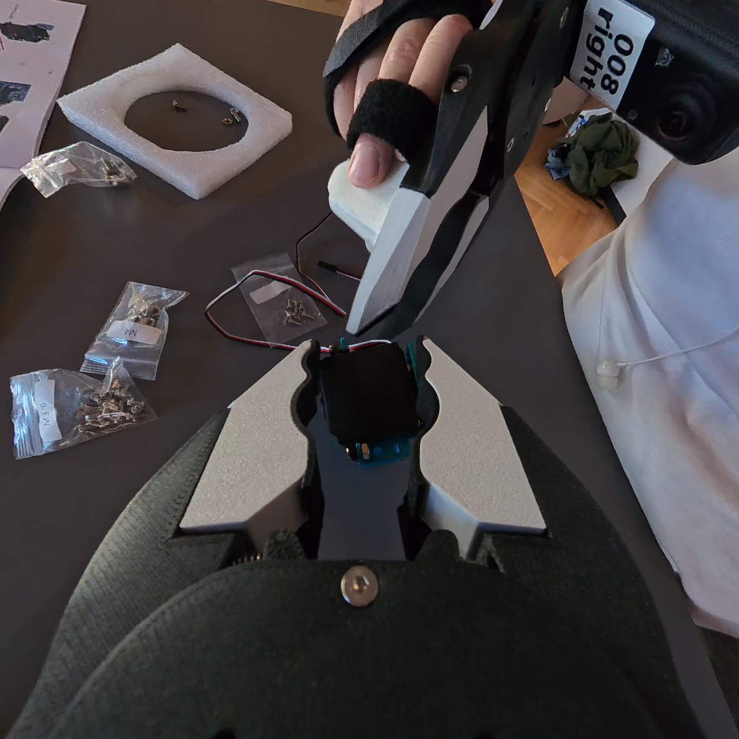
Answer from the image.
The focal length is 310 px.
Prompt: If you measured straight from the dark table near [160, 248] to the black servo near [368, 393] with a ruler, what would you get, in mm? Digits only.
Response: 179

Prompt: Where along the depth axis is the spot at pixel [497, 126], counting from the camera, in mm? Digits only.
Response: 136

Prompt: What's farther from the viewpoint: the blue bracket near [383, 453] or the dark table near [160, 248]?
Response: dark table

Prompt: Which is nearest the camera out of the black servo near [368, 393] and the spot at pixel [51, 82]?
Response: black servo near [368, 393]

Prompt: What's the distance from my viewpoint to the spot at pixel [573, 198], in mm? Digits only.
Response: 2169

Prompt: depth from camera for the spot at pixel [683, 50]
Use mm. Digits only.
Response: 112

